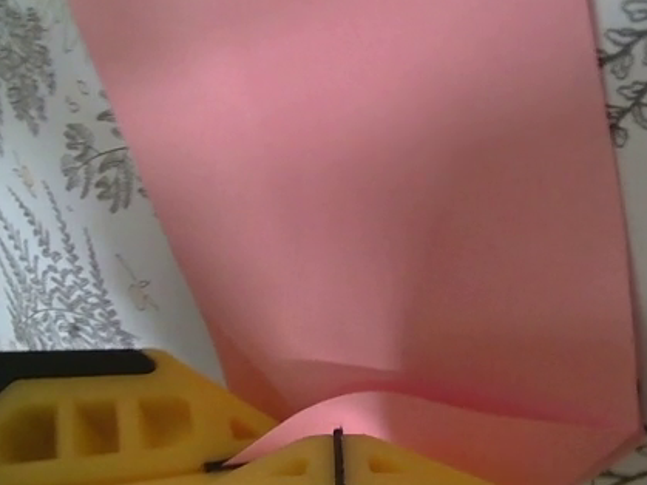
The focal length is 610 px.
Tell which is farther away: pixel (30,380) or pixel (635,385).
Pixel (30,380).
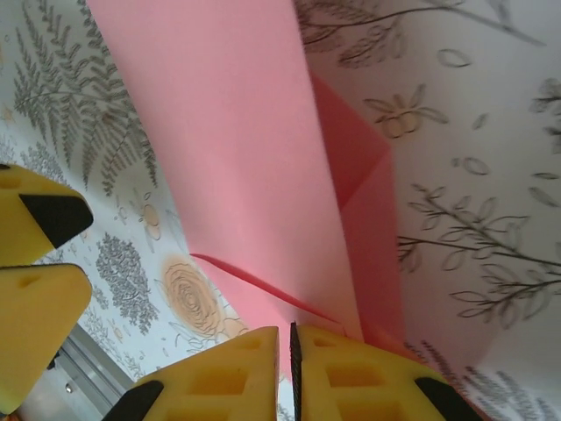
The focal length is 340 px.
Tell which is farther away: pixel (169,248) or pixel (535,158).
Pixel (169,248).
